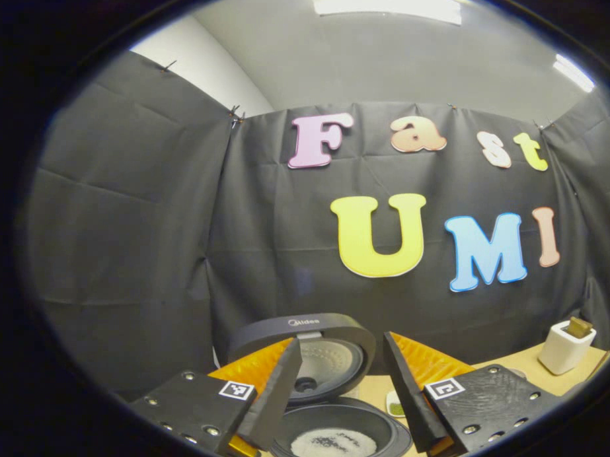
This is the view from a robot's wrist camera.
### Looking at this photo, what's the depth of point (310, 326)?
Around 9.4 in.

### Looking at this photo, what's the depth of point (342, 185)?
Around 31.2 in.

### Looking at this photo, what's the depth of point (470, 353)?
Around 18.9 in.

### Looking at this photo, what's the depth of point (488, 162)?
Around 25.0 in.

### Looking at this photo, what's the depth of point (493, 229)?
Around 22.6 in.

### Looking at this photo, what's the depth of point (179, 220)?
Around 28.9 in.

